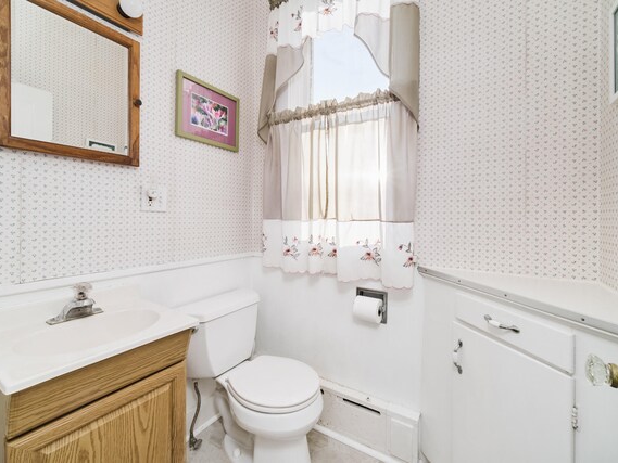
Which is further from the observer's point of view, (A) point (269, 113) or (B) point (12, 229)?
(A) point (269, 113)

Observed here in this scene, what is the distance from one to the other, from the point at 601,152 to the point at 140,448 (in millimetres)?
1882

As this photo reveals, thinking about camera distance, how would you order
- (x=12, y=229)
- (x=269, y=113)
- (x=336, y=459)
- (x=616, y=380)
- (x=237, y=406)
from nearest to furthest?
(x=616, y=380) < (x=12, y=229) < (x=237, y=406) < (x=336, y=459) < (x=269, y=113)

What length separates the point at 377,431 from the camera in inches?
55.0

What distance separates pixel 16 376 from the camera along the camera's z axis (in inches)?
24.5

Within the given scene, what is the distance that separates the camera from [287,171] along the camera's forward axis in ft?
5.35

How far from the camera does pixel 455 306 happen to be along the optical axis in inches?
43.7

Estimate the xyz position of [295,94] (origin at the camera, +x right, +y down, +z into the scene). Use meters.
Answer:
(-0.08, -0.82, 1.63)

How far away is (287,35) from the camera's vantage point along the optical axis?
161cm

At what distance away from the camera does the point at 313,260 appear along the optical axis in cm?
156

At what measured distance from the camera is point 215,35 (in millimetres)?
1578

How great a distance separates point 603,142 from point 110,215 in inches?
76.3

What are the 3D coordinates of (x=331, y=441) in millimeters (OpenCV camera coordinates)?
(123, 1144, 1475)

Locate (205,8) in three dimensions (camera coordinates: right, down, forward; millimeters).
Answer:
(-580, -1256, 1517)

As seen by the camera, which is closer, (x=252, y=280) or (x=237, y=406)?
(x=237, y=406)

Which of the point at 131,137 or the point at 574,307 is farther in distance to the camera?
the point at 131,137

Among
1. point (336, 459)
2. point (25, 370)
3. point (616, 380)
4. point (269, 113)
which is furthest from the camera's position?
point (269, 113)

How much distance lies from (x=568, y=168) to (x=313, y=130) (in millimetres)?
1137

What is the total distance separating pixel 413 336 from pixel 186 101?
1.68 m

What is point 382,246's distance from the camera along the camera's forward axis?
1366 mm

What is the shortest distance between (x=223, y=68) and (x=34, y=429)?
1.77 meters

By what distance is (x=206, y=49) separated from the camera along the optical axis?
153cm

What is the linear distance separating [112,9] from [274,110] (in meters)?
0.85
